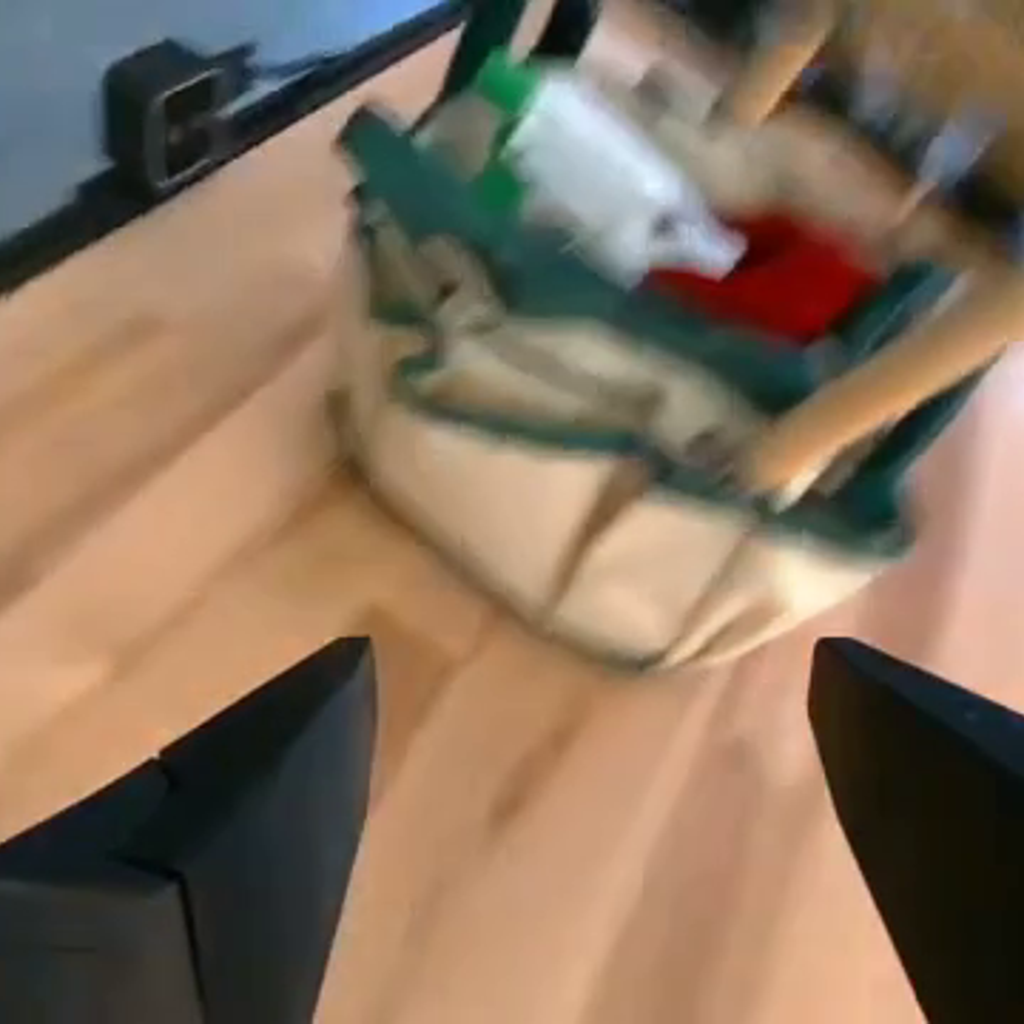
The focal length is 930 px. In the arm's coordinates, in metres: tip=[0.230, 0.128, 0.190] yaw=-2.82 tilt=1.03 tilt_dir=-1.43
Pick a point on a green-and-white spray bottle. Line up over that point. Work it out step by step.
Green-and-white spray bottle: pixel (578, 143)
Where the gripper would land: (346, 982)
Error right in the picture ~ 0.017 m
Error up in the picture ~ 0.187 m
Picture right, in the arm's axes = (cos(yaw), sin(yaw)) = (cos(-2.82), sin(-2.82)) = (-0.949, -0.316)
Picture up, in the arm's axes = (-sin(yaw), cos(yaw)) = (0.316, -0.949)
Move = error right * picture right + error up * picture up = 0.017 * (-0.949, -0.316) + 0.187 * (0.316, -0.949) = (0.043, -0.183) m
New position = tip + move = (0.230, 0.128) + (0.043, -0.183) = (0.273, -0.055) m
Length of the move = sqrt(0.043**2 + (-0.183)**2) = 0.188 m
Lined up before moving (within 0.02 m)? 0.188 >= 0.02, so no
